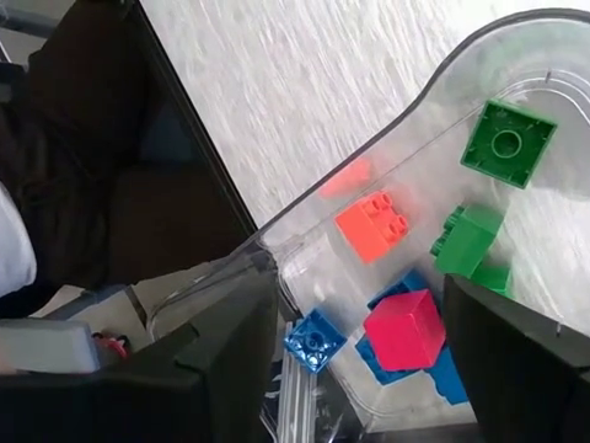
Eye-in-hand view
From the viewpoint, the spot at (x=398, y=94) is farther than the spot at (x=473, y=379) by approximately 0.13 meters.
Of the two, the spot at (x=553, y=191) and the spot at (x=200, y=151), the farther is the spot at (x=200, y=151).
The z-distance from the camera to the spot at (x=288, y=129) is 0.27 meters.
From the viewpoint of this photo, the spot at (x=105, y=278) is 0.85 meters away.
